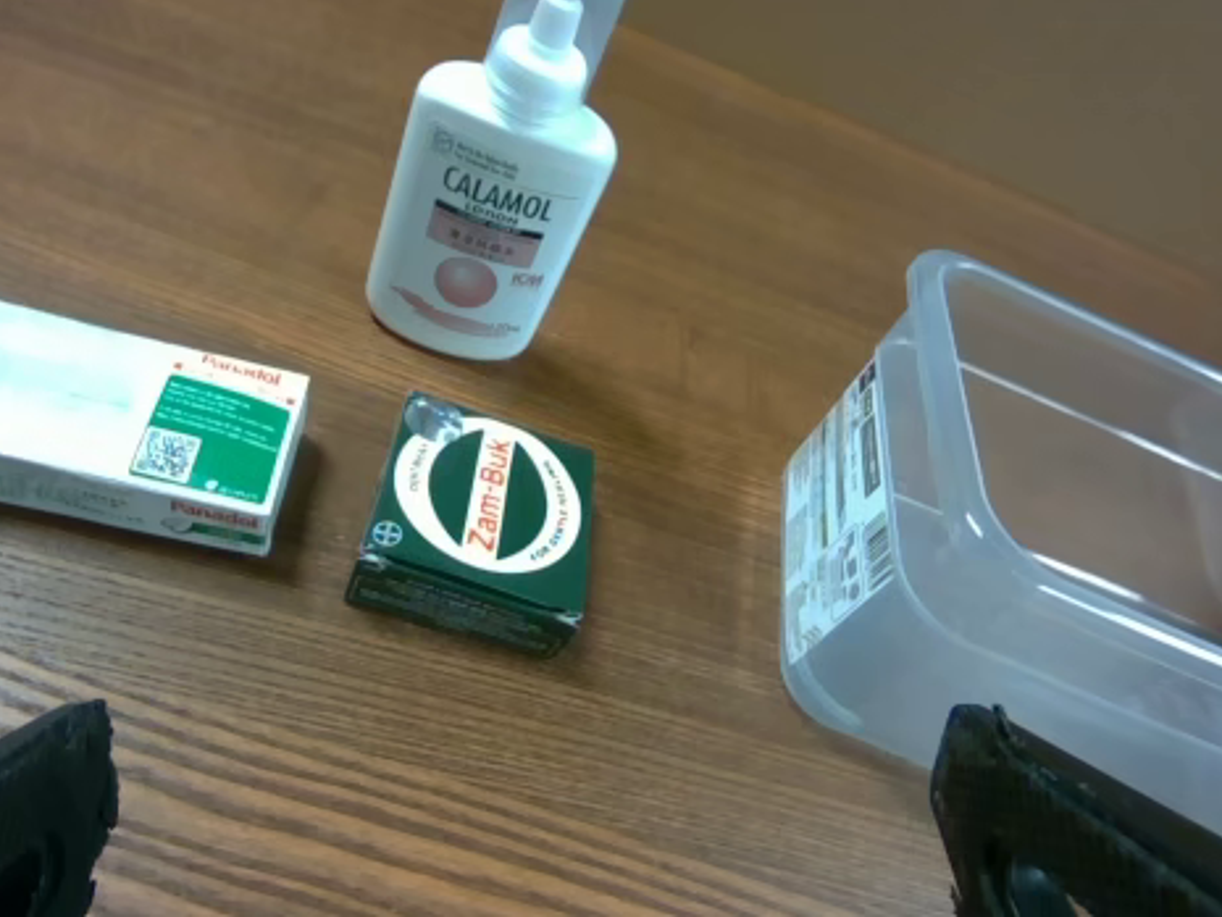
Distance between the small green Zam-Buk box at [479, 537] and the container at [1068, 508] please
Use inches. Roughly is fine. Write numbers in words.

Nine inches

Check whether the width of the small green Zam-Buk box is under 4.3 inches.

Yes

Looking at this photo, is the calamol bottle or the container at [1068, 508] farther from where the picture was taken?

The container

